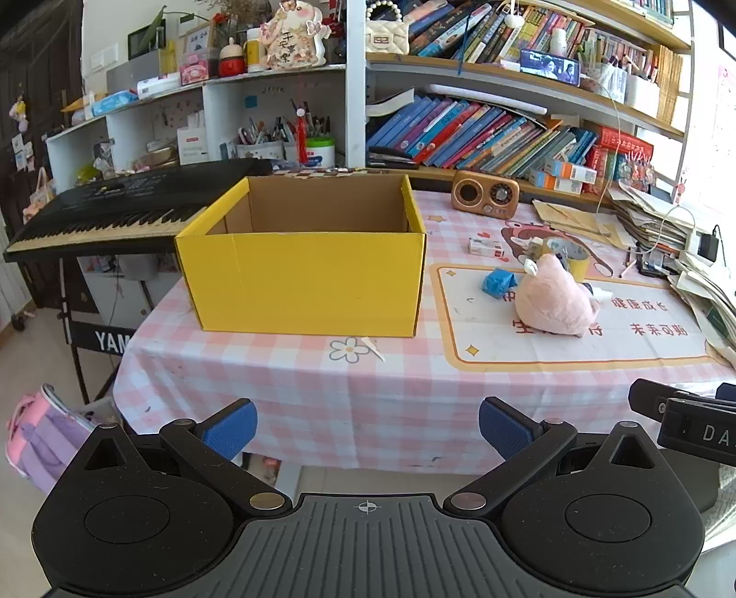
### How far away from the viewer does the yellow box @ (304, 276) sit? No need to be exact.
approx. 0.31 metres

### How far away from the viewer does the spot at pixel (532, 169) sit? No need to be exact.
approx. 0.77 metres

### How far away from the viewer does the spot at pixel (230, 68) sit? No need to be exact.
approx. 0.65 metres

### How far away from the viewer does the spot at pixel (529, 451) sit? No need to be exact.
approx. 0.08 metres

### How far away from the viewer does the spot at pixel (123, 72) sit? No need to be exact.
approx. 0.74 metres

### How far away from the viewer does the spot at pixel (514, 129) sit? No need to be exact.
approx. 0.73 metres

